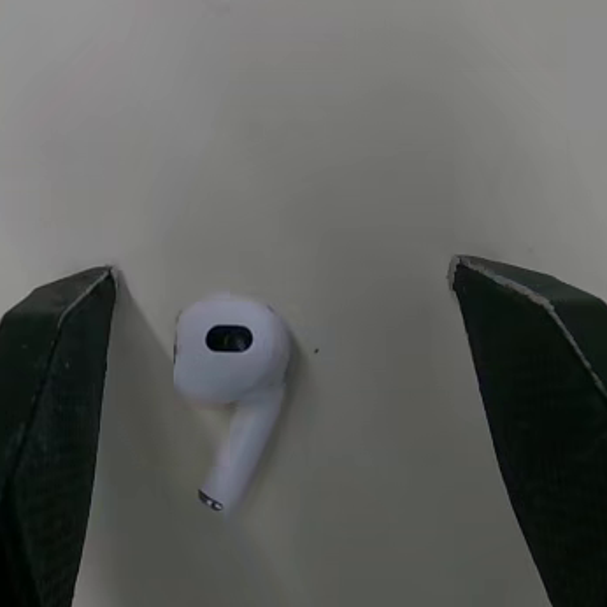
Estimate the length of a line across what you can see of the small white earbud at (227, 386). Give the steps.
True size: about 3.2 cm
Edges: (210, 505), (240, 297)
Size in the image = sqrt((240 - 210)^2 + (505 - 297)^2) = 210 px
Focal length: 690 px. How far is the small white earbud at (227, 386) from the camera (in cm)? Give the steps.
Distance from the camera = focal length * true size / size in the image = 690 * 3.2 / 210 = 10.5 cm
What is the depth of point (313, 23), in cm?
11.2
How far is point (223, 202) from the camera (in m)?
0.109
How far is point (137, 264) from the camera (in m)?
0.108
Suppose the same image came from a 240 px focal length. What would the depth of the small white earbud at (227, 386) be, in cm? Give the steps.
Distance from the camera = focal length * true size / size in the image = 240 * 3.2 / 210 = 3.7 cm
